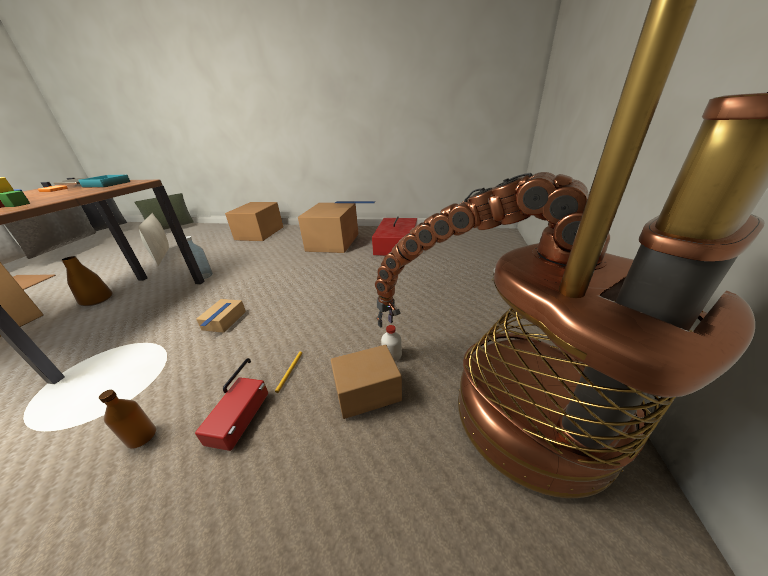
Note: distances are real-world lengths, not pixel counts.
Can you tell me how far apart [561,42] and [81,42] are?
454.1 cm

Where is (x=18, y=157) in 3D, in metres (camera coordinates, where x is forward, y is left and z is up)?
(3.093, 4.028, 1.438)

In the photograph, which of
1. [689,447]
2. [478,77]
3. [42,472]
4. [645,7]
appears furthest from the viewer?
[478,77]

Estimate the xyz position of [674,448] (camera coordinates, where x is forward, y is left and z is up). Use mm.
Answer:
(920, -953, -526)

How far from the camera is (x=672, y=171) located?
0.993 m

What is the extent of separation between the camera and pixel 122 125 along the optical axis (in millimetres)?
3254

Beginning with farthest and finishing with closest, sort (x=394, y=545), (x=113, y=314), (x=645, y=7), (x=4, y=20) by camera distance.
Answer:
(x=4, y=20), (x=113, y=314), (x=645, y=7), (x=394, y=545)

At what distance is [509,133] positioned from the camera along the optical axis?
2.596 m

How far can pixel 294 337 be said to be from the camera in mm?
1607

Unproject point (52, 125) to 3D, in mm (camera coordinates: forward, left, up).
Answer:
(3345, 3952, 1937)

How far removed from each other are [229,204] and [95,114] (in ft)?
5.639

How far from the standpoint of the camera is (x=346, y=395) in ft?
3.556

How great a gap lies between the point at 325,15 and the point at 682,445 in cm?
353.2

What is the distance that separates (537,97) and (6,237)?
15.952 ft

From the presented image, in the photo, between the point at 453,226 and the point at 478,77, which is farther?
the point at 478,77

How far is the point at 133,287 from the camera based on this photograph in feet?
7.279

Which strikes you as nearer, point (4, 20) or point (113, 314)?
point (113, 314)

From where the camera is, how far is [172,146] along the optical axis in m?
3.271

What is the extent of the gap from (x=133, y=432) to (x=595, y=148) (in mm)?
2487

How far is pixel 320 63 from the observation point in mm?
2592

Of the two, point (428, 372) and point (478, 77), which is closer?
point (428, 372)

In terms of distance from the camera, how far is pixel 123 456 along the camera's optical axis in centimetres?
106.1

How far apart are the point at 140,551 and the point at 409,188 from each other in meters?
3.027
